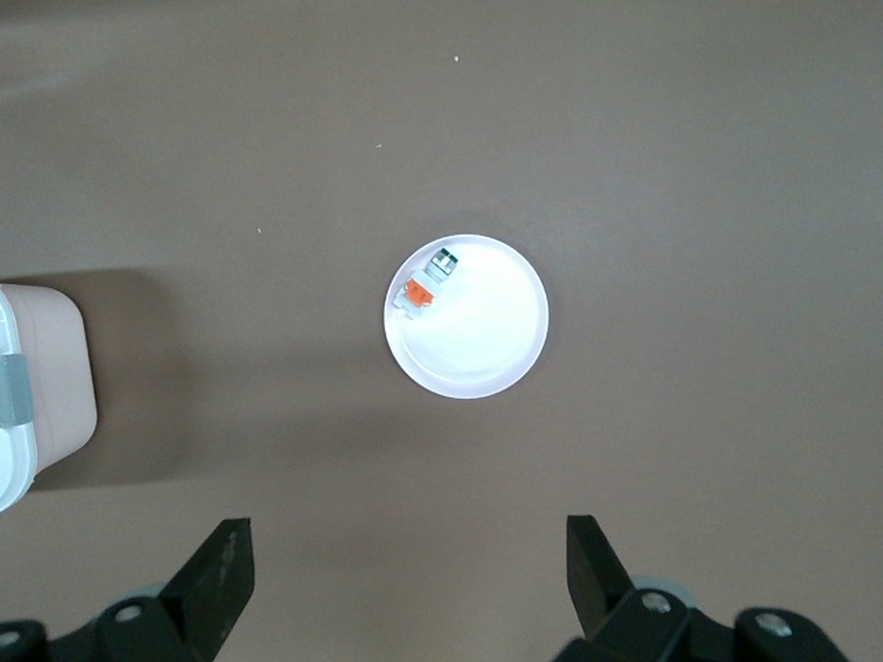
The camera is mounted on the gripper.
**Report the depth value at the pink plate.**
61.5 centimetres.

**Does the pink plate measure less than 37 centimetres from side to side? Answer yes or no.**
Yes.

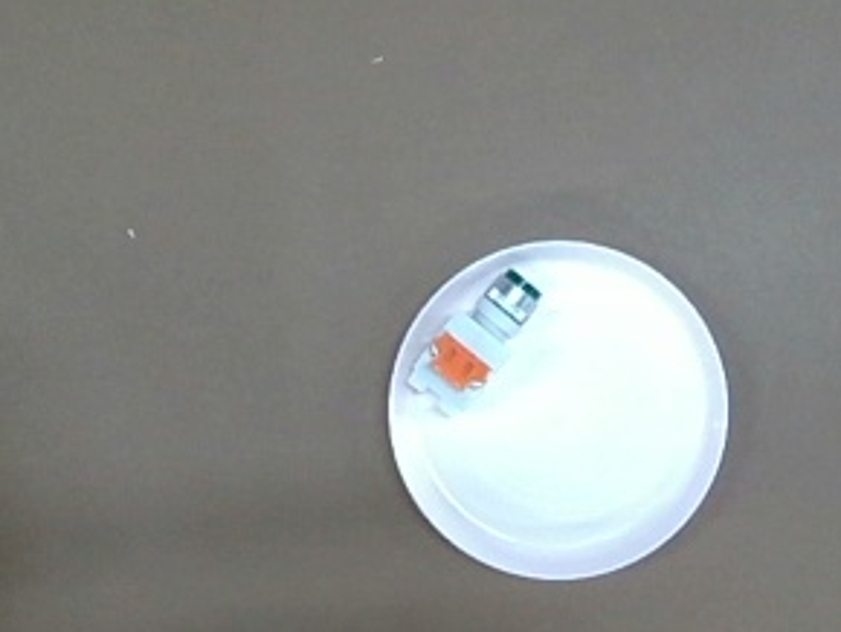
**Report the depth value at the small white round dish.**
62.6 centimetres.

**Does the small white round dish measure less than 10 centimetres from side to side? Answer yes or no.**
No.

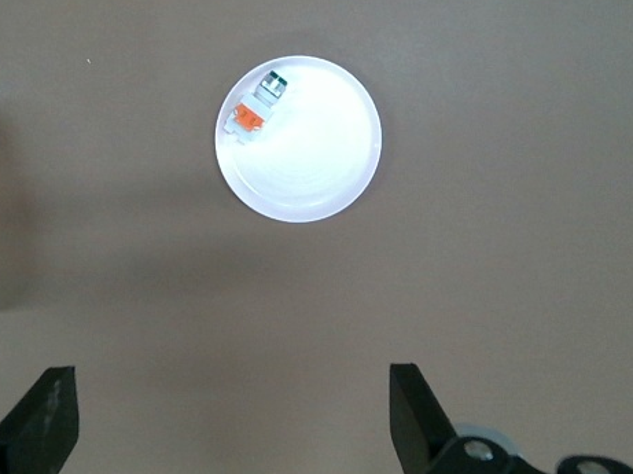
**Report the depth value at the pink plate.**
60.6 centimetres.

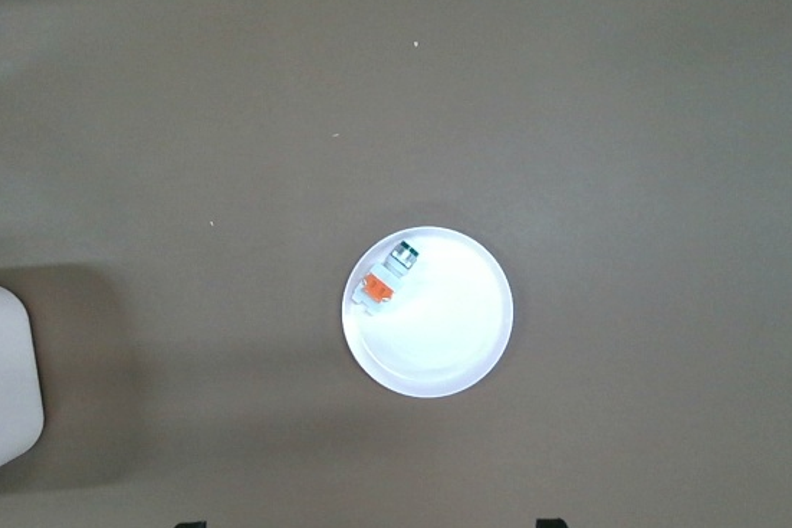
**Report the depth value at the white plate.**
61.6 centimetres.

